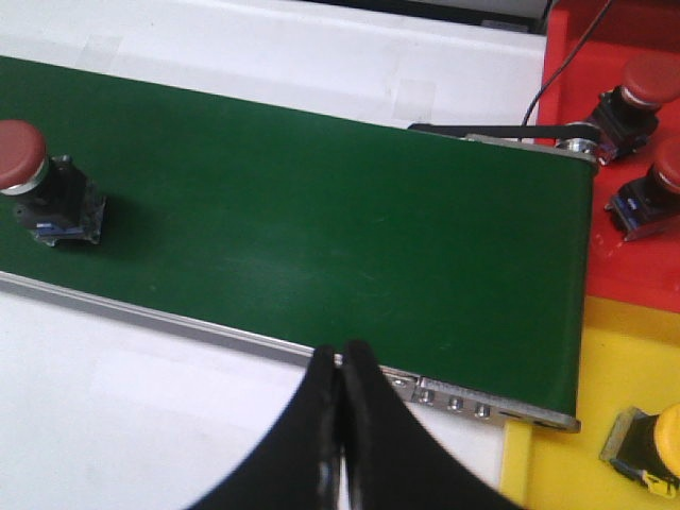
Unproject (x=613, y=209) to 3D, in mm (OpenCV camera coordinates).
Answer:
(187, -22, 356)

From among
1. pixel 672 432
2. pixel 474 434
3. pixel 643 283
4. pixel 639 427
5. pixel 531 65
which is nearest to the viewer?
pixel 672 432

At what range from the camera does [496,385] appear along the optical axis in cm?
26.3

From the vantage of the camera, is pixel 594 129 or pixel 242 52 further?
pixel 242 52

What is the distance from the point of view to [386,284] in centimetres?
28.8

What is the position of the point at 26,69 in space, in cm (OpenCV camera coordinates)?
(-21.6, -12.1, 36.7)

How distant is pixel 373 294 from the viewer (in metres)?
0.286

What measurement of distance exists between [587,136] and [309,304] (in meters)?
0.194

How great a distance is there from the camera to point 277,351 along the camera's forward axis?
293 mm

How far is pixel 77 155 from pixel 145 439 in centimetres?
18.4

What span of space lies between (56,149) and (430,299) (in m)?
0.253

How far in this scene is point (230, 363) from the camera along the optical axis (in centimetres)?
34.7

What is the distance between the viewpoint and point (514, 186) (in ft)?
1.008

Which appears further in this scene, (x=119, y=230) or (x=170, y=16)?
(x=170, y=16)

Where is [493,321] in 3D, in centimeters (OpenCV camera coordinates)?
(8.3, 4.1, 27.6)

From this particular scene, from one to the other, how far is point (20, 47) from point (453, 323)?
0.454 metres

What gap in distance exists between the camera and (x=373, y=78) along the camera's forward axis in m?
0.434

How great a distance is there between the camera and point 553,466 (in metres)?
0.307

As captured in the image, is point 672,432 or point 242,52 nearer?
point 672,432

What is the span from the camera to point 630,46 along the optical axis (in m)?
0.427

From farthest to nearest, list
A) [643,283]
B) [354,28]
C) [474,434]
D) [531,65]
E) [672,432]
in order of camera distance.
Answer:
[354,28] > [531,65] > [643,283] > [474,434] > [672,432]

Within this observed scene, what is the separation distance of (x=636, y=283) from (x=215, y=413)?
0.942 feet

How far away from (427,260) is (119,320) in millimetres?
216
